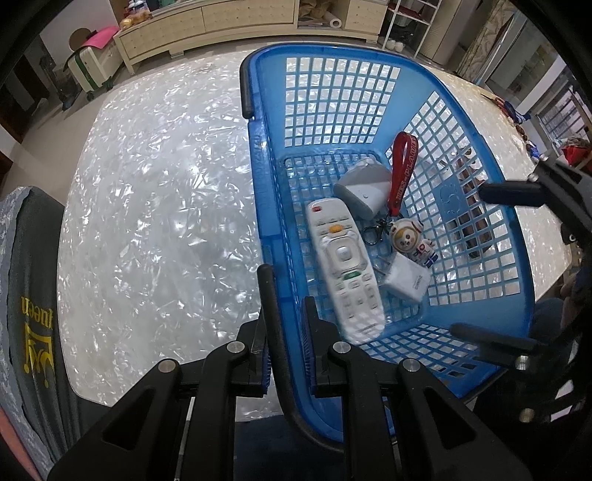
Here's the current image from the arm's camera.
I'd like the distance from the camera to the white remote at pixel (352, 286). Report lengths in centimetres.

19.6 centimetres

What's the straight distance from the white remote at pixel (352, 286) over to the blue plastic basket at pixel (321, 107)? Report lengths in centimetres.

18.7 centimetres

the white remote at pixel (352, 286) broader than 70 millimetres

Nope

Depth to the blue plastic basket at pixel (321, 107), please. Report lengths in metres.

0.212 metres

